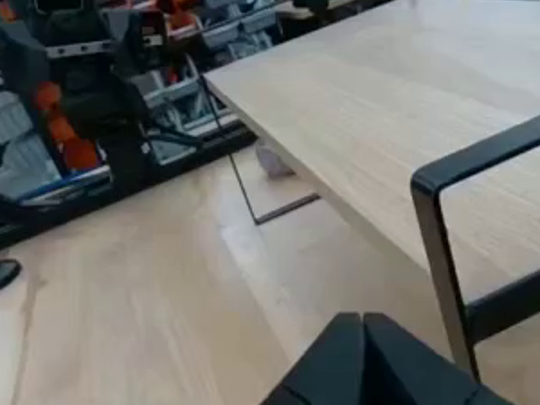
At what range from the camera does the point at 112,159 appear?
738 mm

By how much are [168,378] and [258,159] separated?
35.7cm

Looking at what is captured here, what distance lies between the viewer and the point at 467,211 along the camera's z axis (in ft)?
0.55

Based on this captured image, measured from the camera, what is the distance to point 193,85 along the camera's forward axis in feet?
7.95

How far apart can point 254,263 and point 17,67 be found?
268 millimetres

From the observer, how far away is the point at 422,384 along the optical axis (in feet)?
0.24

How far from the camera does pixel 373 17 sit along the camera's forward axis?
0.47 metres

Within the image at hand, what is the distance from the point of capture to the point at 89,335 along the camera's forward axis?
1.564ft

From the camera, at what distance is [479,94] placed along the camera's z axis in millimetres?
248

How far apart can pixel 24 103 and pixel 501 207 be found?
9.680ft

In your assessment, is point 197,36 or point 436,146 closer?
point 436,146

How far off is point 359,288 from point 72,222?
1.492 feet

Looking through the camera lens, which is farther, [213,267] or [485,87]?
[213,267]

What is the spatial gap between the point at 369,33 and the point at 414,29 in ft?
0.14

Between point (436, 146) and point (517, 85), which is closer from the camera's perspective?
point (436, 146)

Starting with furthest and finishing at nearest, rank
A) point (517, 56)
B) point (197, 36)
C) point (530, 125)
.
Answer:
point (197, 36)
point (517, 56)
point (530, 125)

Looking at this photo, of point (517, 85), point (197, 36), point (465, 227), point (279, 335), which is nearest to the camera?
point (465, 227)

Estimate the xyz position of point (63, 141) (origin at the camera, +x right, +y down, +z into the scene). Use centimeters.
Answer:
(-100.0, -29.3, 290.2)

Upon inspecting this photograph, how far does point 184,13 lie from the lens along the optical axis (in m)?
2.40

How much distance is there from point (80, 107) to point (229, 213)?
234 millimetres

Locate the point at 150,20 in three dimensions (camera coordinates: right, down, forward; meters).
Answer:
(-0.117, -0.178, 0.588)

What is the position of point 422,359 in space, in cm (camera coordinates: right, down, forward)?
(2.2, 2.3, 8.1)

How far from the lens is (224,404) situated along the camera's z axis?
0.35m
